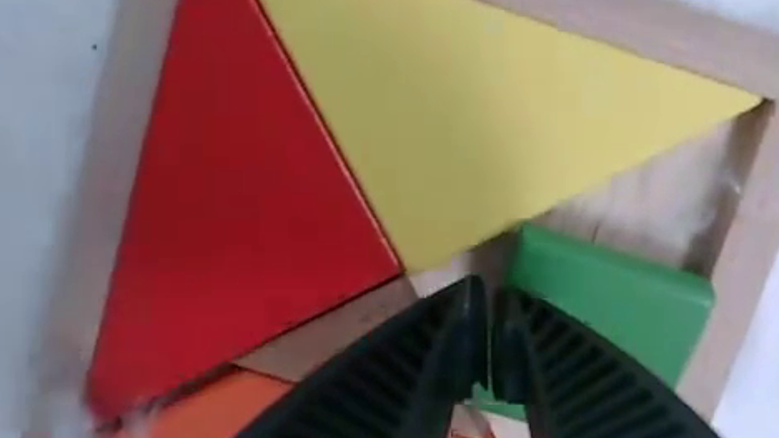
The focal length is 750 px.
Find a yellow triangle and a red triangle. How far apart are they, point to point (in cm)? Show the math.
Yellow triangle: pixel (473, 115), depth ≈ 13.5 cm
Red triangle: pixel (250, 232), depth ≈ 13.7 cm
Difference across the image ≈ 4.6 cm
Depth difference = 13.7 - 13.5 = 0.2 cm
Distance = sqrt(difference across the image^2 + depth difference^2) = sqrt(4.6^2 + 0.2^2) = 4.6 cm
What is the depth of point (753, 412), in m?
0.154
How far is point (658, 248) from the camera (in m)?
0.144
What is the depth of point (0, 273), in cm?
14.8
